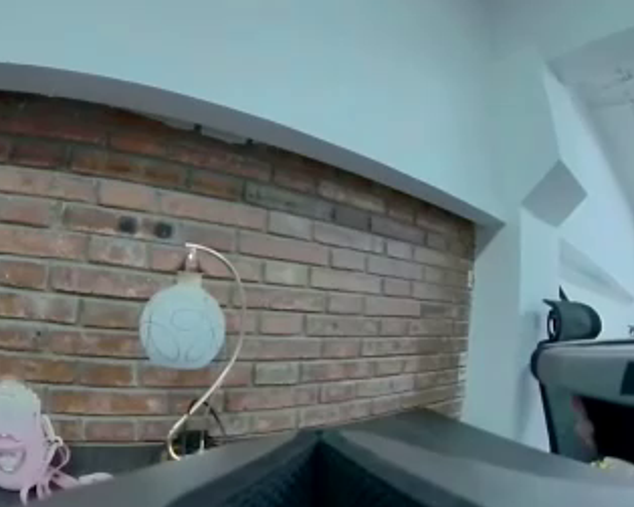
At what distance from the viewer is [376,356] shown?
0.83m

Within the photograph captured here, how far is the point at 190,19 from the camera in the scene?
503 mm

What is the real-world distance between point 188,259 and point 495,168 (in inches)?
42.20

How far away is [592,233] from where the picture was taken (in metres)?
1.64

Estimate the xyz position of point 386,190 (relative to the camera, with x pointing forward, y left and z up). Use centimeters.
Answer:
(90.3, -20.9, 19.1)

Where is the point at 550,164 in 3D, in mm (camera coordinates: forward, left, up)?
(891, -801, 323)

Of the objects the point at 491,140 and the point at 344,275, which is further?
the point at 491,140

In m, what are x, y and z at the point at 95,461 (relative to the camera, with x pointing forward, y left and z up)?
(0.407, 0.405, -0.368)

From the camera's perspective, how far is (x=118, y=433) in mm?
486

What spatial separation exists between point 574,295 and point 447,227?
161.3cm

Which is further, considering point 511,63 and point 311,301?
point 511,63

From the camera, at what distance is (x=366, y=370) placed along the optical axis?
807 mm

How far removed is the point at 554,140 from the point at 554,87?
12.78 inches

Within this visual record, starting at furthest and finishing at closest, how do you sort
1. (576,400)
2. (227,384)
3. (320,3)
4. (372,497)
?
(320,3), (227,384), (576,400), (372,497)

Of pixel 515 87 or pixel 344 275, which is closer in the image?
pixel 344 275

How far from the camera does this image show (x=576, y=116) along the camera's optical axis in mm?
1142

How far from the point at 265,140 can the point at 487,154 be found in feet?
2.66

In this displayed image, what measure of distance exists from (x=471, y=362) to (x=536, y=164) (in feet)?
2.52

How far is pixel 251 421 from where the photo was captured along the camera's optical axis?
629mm

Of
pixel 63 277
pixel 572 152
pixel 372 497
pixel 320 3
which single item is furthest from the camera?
pixel 572 152

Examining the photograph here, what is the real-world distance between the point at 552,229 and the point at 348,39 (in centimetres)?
111.2

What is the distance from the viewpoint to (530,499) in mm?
45

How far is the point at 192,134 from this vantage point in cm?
62.9
